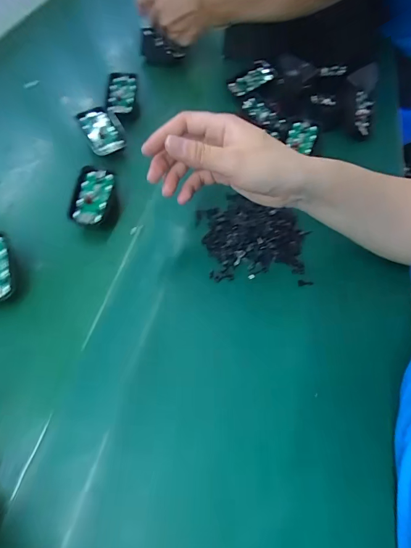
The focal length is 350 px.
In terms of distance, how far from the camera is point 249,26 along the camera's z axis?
498mm

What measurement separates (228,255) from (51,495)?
0.838 feet

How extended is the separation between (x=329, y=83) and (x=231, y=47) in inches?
6.55

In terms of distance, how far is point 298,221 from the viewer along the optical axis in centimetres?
39.6

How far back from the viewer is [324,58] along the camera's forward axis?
1.914 ft

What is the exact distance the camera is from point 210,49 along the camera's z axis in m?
0.551

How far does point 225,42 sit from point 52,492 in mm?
608

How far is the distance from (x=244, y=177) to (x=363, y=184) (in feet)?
0.354

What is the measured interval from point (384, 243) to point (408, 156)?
0.531 meters

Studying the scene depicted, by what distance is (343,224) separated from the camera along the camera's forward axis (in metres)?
0.319

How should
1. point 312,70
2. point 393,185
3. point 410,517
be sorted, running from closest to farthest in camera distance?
1. point 410,517
2. point 393,185
3. point 312,70

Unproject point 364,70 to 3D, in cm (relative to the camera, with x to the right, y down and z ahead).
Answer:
(23.2, -29.6, 50.4)

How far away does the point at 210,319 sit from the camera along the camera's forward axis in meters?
0.356

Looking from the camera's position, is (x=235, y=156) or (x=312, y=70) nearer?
(x=235, y=156)

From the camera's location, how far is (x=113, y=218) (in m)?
0.441

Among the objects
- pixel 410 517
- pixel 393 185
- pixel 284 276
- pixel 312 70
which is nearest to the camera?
pixel 410 517

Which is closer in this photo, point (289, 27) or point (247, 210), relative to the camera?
point (247, 210)

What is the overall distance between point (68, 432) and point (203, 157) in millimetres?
252

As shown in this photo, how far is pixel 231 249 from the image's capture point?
1.216ft

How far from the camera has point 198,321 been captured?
1.174 ft

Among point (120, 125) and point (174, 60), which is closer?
point (120, 125)

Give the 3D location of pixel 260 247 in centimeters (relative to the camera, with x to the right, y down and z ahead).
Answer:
(5.8, -2.9, 37.0)

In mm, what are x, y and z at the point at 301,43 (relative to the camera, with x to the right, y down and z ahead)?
(147, -354, 531)
